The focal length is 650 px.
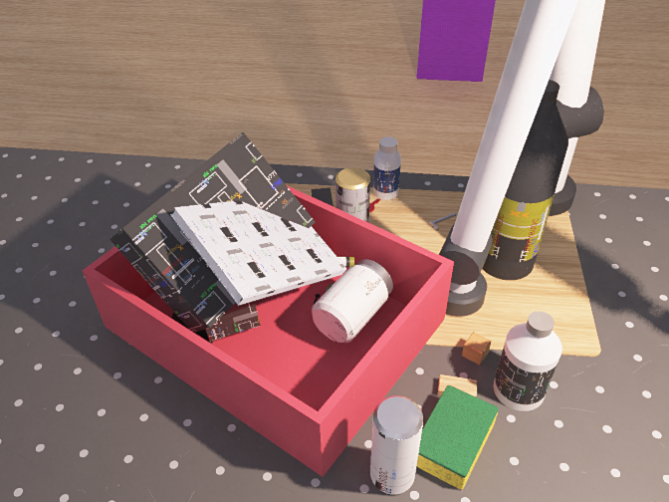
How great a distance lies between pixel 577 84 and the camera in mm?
971

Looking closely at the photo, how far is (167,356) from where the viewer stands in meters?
0.866

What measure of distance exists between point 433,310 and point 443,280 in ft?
0.154

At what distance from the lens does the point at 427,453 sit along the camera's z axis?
0.769 metres

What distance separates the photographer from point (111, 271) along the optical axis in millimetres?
904

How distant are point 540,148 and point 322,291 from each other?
0.374 metres

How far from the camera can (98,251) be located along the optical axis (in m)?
1.073

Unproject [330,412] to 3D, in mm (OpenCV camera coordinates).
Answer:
(-5, 177, 714)

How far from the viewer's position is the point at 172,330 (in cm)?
80.0

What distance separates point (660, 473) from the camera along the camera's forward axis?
789 millimetres

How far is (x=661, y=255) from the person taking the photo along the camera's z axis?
1.050 m

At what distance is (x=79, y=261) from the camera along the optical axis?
1057 millimetres

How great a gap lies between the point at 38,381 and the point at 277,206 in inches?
16.11

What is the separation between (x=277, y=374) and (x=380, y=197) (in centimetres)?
40.6

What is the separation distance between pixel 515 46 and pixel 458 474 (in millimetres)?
477

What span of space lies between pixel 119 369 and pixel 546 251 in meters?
0.677

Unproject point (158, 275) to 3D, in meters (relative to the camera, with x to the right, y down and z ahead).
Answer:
(-0.217, 0.030, 0.799)

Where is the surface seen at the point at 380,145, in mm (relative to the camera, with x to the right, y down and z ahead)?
(77, -176, 1093)
